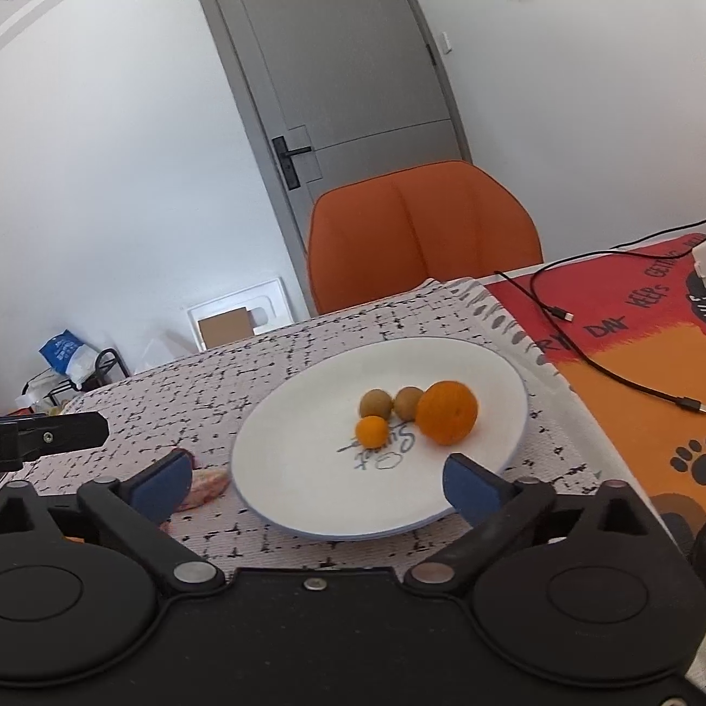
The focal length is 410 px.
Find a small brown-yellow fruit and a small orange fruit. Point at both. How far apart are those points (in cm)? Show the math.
Small brown-yellow fruit: pixel (377, 403), depth ≈ 30.6 cm
Small orange fruit: pixel (446, 413), depth ≈ 24.9 cm
Gap across the image ≈ 3.7 cm
Depth gap = 30.6 − 24.9 = 5.7 cm
Total distance = √(gap across the image² + depth gap²) = √(3.7² + 5.7²) = 6.8 cm
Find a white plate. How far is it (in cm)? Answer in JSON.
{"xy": [302, 469], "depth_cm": 29.0}
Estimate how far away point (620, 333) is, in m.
0.31
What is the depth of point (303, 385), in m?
0.35
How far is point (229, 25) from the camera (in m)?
1.28
